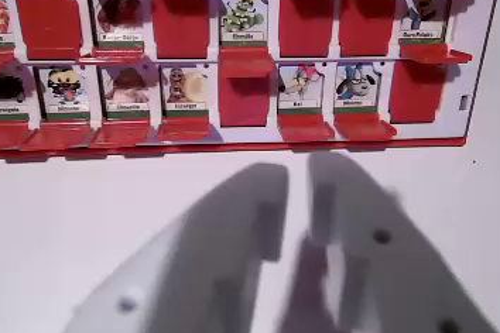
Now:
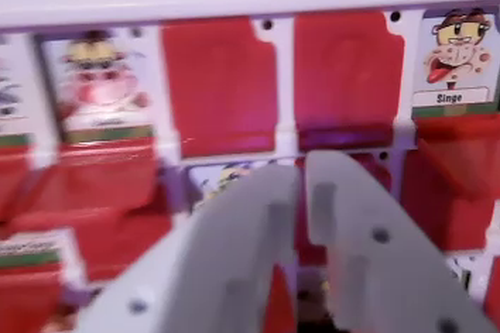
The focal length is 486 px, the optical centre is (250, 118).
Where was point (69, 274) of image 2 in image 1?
[147, 51]
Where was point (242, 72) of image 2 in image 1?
out of view
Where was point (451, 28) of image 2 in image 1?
out of view
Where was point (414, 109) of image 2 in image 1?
out of view
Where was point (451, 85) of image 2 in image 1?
out of view
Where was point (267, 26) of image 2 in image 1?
out of view
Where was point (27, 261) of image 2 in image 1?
[122, 47]
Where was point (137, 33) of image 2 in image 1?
out of view
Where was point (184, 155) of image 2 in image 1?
out of view
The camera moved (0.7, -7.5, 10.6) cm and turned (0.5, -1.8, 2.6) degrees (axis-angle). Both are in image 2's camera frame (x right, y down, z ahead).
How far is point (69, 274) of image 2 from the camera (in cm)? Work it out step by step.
Match in image 1: (147, 51)
Lens distortion: small
Without the rotation = (147, 51) rotated by (-0.5, 1.8, -2.6) degrees = (160, 60)
Shift in y = 60 - 274 = -214 px
Pixels from centre = 60 - 118 = -58 px
Depth = (focal length * move down - pixels from centre * move ahead) / shift = (486 * (-7.5) - (-58) * 10.6) / (-214) = (-3645 - (-614.8)) / (-214) = -3030.2 / (-214) = 14.2 cm
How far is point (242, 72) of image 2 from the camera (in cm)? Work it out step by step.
Match in image 1: out of view, so can't triangulate
Depth by eye ~ 12.0 cm
